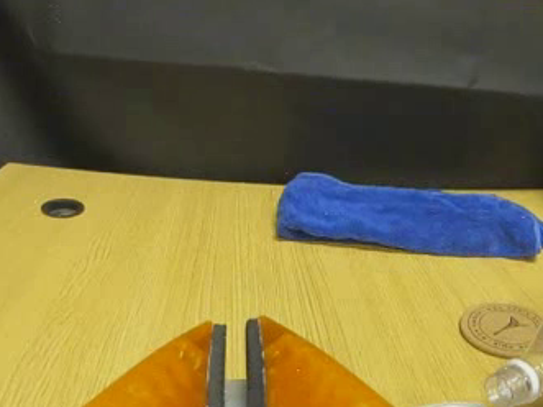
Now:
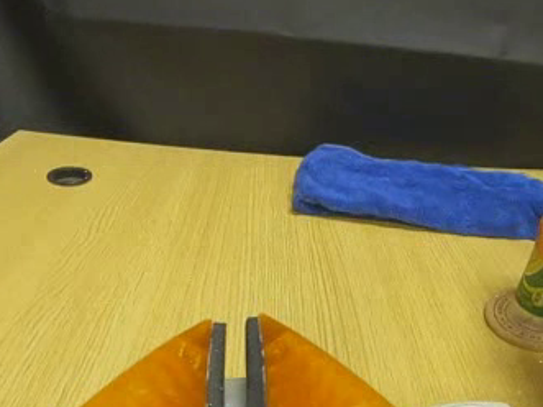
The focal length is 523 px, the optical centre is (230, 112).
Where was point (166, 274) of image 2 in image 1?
[163, 300]
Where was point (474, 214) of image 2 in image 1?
[448, 235]
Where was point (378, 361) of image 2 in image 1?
[365, 374]
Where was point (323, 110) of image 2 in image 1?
[301, 142]
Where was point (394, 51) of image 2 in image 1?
[368, 83]
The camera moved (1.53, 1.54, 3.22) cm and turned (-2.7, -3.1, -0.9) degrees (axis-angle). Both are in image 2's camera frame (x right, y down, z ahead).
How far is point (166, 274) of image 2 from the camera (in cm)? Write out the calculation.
Match in image 1: (163, 300)
Lens distortion: too large to triangulate
Estimated depth ≈ 41.1 cm
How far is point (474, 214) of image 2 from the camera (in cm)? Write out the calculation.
Match in image 1: (448, 235)
Lens distortion: too large to triangulate
Estimated depth ≈ 50.9 cm
